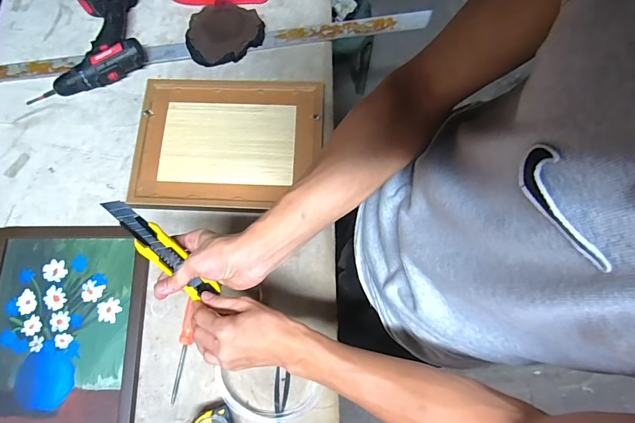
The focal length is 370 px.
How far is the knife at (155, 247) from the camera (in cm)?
39.7
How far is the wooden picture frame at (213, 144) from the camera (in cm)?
68.7
